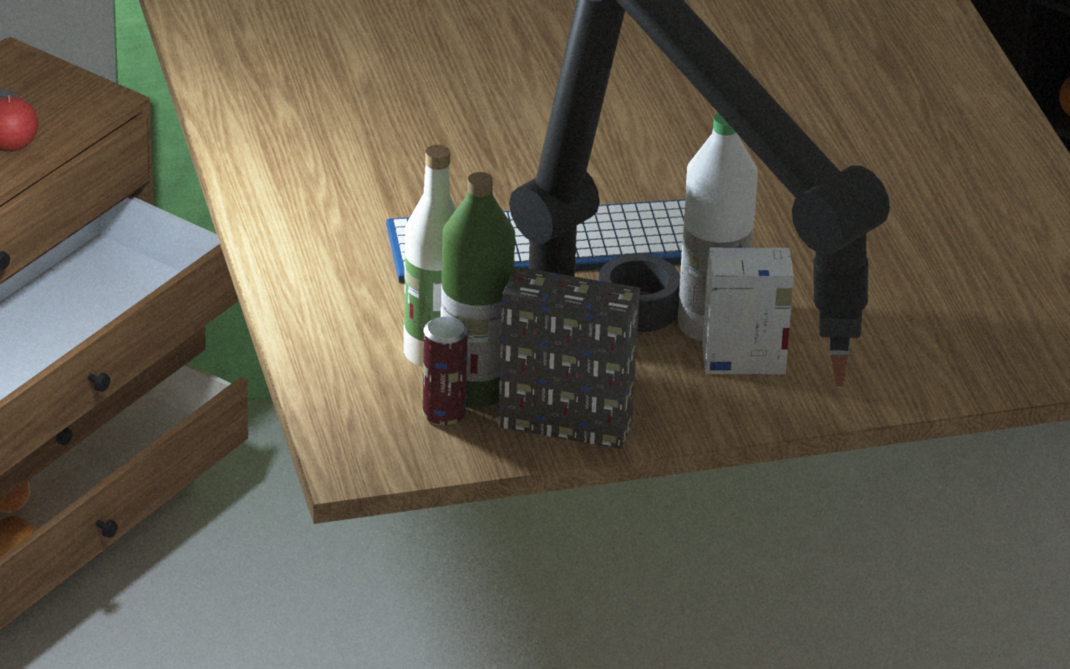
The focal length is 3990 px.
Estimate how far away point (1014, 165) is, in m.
5.41
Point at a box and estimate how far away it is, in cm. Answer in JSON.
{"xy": [747, 310], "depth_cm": 494.8}
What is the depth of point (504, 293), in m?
4.79
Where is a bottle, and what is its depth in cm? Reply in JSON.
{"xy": [714, 216], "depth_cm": 494.6}
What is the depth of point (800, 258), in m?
5.21
